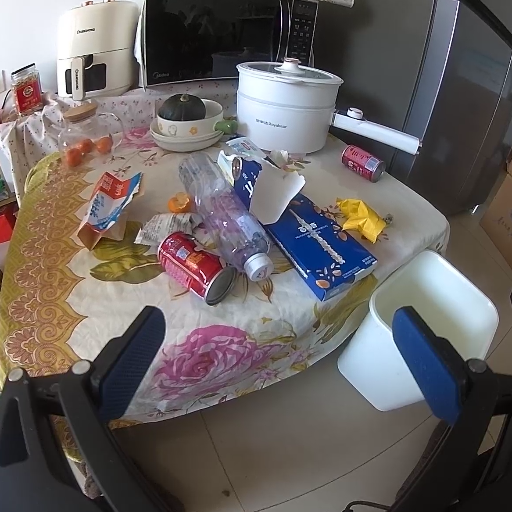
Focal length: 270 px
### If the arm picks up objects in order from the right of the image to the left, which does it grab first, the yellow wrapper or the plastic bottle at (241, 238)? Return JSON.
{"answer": "the yellow wrapper"}

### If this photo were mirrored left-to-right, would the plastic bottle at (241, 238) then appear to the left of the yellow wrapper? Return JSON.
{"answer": "no"}

